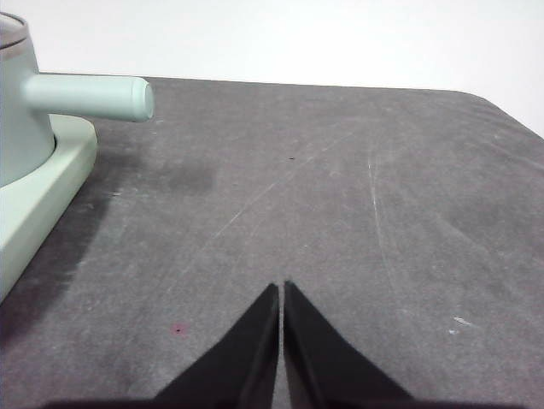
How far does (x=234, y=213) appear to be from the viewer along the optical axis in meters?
0.357

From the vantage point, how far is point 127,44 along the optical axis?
649 millimetres

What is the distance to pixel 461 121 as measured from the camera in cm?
59.4

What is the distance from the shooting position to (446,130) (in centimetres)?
55.9

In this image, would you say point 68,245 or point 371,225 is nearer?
point 68,245

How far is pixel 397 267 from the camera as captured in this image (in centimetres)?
31.1

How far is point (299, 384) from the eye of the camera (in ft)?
0.307

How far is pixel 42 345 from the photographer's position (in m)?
0.234

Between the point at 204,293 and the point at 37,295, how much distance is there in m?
0.111

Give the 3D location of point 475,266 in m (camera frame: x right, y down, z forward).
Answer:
(0.168, 0.051, 0.317)

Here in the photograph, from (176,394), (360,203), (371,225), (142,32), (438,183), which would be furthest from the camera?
(142,32)

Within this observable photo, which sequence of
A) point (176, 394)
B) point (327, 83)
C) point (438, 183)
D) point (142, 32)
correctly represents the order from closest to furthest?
1. point (176, 394)
2. point (438, 183)
3. point (142, 32)
4. point (327, 83)

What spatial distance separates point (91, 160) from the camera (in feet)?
1.156

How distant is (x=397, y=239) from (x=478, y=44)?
514mm

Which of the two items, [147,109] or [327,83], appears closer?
[147,109]

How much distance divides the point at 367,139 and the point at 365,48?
0.243 m

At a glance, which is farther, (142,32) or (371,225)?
(142,32)

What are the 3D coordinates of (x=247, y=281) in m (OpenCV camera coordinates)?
(-0.018, 0.058, 0.287)

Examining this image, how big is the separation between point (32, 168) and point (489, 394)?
34.2cm

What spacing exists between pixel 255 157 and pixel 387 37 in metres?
0.377

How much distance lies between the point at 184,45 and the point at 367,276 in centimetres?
52.9

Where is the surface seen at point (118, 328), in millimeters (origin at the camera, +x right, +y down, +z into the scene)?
(-97, 79, 247)

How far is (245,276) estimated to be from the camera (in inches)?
11.50
